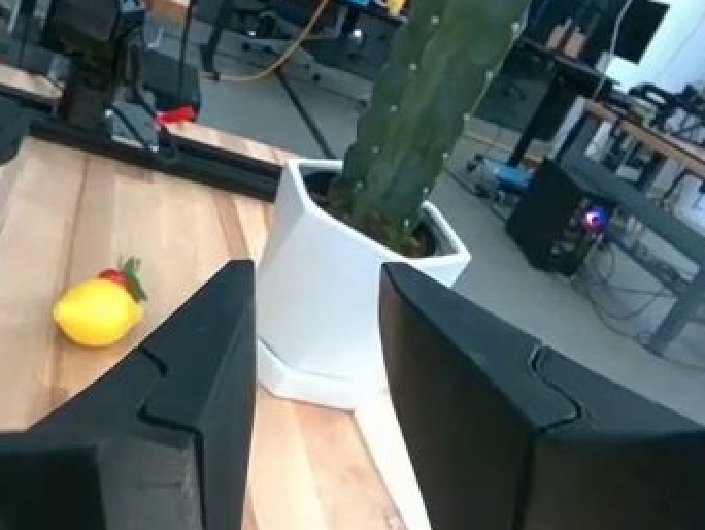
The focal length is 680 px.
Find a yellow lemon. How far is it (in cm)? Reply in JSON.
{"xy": [97, 312], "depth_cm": 43.0}
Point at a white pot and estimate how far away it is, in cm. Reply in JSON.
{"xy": [318, 269], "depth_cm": 44.2}
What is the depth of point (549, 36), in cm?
460.5
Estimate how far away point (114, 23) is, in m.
0.64
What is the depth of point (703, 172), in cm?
300.8
